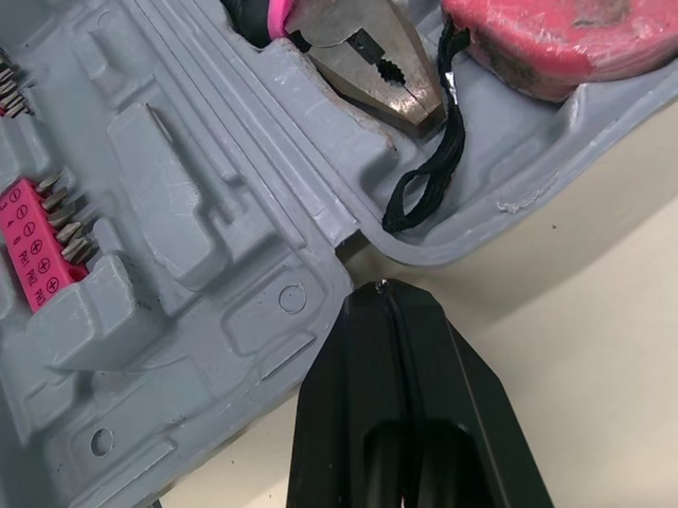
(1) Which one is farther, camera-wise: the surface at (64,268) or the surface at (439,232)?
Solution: The farther one is the surface at (64,268).
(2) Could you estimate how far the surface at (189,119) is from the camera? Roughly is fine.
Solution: Depth: 13 cm.
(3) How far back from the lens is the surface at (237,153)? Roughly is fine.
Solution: Approximately 11 cm.
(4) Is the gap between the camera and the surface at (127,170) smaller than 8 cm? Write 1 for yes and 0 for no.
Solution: 0
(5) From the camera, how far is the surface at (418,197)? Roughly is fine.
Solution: 10 cm.
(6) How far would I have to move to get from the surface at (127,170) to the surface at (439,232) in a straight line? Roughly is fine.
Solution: approx 9 cm
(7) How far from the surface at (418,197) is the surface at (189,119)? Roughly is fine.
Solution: Best guess: 7 cm.
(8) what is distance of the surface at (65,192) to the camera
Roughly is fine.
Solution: Roughly 14 cm from the viewpoint.
